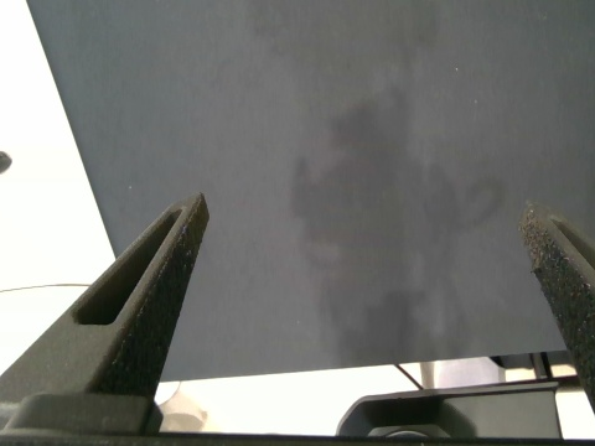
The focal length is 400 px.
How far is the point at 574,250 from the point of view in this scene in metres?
0.094

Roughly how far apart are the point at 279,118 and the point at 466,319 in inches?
9.40

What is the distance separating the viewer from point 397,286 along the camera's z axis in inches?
13.84

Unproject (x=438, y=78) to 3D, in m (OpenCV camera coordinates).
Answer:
(0.107, -0.110, 0.298)

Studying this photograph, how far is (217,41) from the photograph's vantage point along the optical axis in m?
0.318

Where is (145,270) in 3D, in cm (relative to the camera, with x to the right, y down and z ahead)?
(-3.5, 1.1, 9.6)

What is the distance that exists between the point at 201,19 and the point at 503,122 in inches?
9.73

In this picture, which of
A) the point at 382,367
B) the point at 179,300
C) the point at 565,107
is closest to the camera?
the point at 179,300

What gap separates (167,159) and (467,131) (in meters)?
0.249

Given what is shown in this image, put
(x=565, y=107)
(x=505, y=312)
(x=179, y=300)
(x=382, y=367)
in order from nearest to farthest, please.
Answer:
(x=179, y=300) → (x=565, y=107) → (x=505, y=312) → (x=382, y=367)

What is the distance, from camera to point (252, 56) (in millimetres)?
317

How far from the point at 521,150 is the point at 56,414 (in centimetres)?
33.0

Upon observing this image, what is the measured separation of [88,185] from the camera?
14.73 inches

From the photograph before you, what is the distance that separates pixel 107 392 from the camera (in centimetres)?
7.1

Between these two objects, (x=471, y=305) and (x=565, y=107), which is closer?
(x=565, y=107)

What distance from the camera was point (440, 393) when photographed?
0.401 m

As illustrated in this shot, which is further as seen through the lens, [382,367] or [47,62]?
[382,367]

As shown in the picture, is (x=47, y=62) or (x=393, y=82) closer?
(x=393, y=82)

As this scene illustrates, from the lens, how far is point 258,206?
352 mm

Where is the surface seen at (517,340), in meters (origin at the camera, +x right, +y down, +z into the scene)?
(0.198, 0.106, 0.346)

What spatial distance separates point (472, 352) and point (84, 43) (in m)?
0.425

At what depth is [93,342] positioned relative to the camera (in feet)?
0.247

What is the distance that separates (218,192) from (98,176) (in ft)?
0.359
